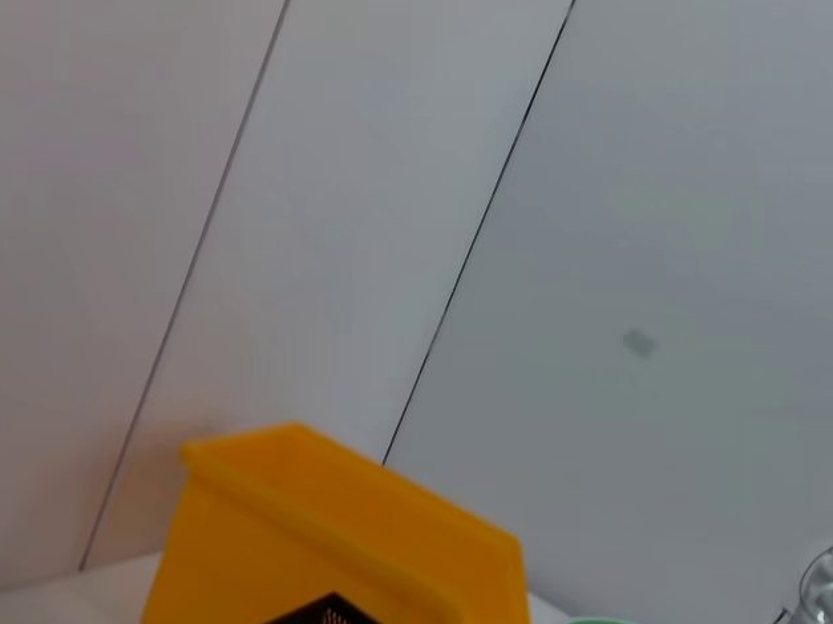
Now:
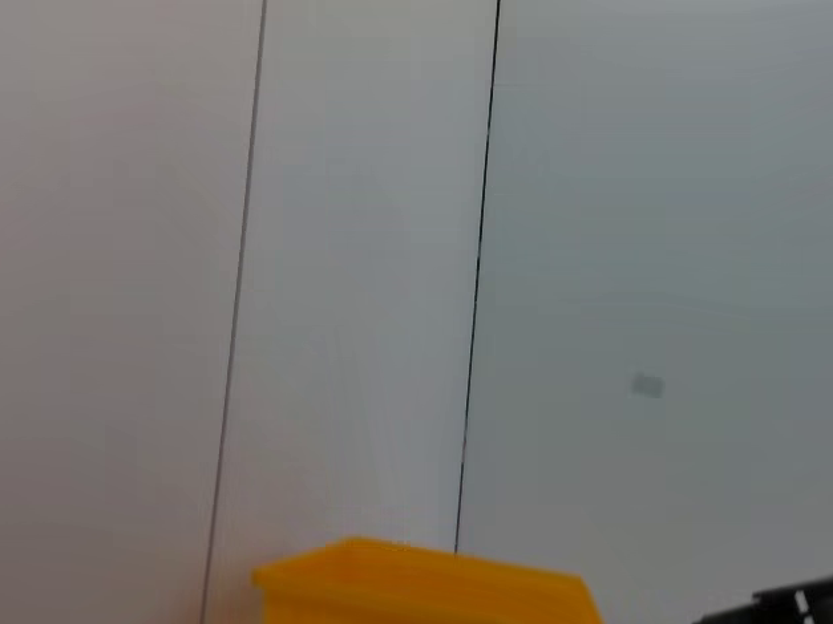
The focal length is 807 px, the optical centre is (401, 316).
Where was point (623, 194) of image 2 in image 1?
[688, 133]
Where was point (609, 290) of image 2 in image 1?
[635, 231]
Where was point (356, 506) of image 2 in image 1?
[307, 385]
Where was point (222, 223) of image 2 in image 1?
[243, 50]
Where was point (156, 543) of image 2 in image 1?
[82, 391]
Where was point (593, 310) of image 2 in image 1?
[611, 247]
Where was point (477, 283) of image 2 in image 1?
[499, 180]
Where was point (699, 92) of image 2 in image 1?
[810, 45]
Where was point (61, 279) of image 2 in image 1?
[33, 74]
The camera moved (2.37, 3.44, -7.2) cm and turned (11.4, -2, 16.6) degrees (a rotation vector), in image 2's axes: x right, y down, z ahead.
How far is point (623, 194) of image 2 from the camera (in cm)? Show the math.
Match in image 1: (688, 133)
Lens distortion: small
Without the rotation = (688, 133) rotated by (-11.4, 2, -16.6) degrees = (669, 217)
Disparity in x = 669 - 623 = 46 px
Pixels from centre = 669 - 401 = 268 px
Depth = (focal length × move right - pixels from centre × move ahead) / disparity = (807 × 2.37 - 268 × (-7.2)) / 46 = (1912.59 - (-1929.6)) / 46 = 3842.19 / 46 = 83.5 cm
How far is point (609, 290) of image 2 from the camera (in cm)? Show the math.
Match in image 1: (635, 231)
Lens distortion: small
Without the rotation = (635, 231) rotated by (-11.4, 2, -16.6) degrees = (652, 322)
Disparity in x = 652 - 609 = 43 px
Pixels from centre = 652 - 401 = 251 px
Depth = (focal length × move right - pixels from centre × move ahead) / disparity = (807 × 2.37 - 251 × (-7.2)) / 43 = (1912.59 - (-1807.2)) / 43 = 3719.79 / 43 = 86.5 cm
